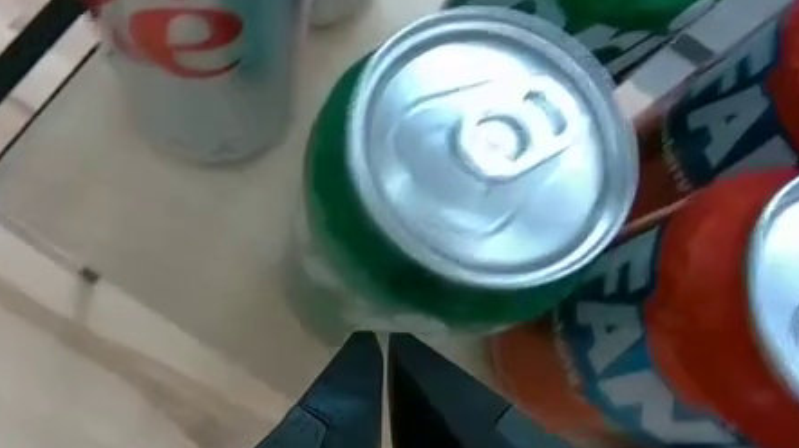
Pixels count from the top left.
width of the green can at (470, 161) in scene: 0.06 m
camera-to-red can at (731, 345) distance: 0.11 m
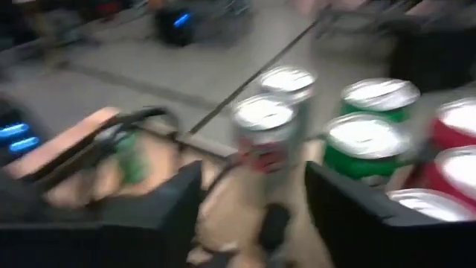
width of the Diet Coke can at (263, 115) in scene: 0.06 m
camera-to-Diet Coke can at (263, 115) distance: 0.23 m
